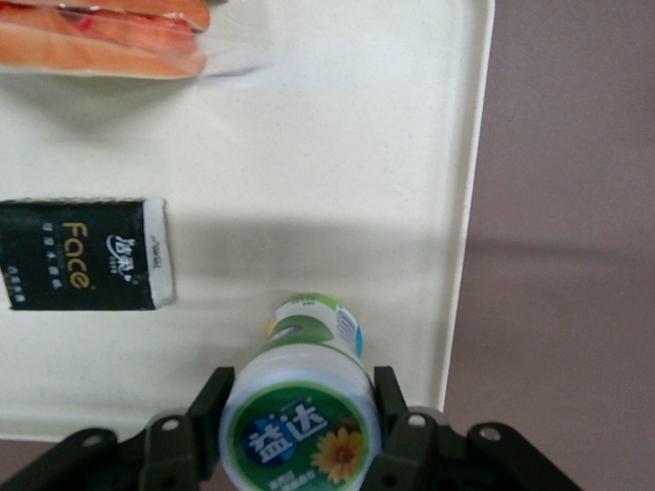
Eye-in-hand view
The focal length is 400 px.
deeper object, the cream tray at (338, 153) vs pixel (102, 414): pixel (102, 414)
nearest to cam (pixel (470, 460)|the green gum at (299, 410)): pixel (470, 460)
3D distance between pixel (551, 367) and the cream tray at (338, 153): 17.1 cm
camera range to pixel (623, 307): 21.6 cm
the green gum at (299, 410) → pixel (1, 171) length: 20.3 cm
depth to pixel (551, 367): 22.4 cm
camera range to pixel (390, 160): 20.1 cm
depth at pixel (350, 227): 20.8 cm
